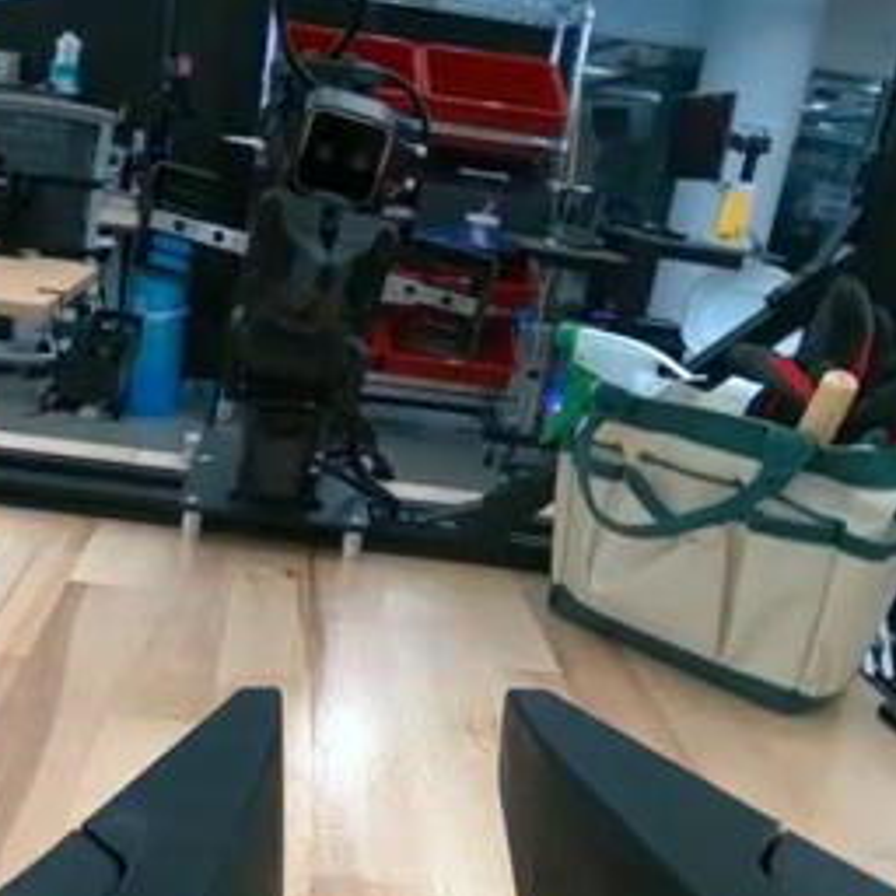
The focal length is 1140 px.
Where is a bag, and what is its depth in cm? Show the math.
Position in the image: (733, 537)
Endpoints: (702, 674), (757, 421)
Size in pixels = √((757 - 702)² + (674 - 421)²) = 259 px
Physical size ≈ 14.3 cm
Depth = focal length · physical size / size in pixels = 1140 · 14.3 / 259 = 62.9 cm
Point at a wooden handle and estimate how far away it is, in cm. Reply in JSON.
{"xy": [834, 390], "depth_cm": 54.9}
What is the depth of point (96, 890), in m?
0.07
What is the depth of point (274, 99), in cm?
62.2
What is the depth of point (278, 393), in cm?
73.5
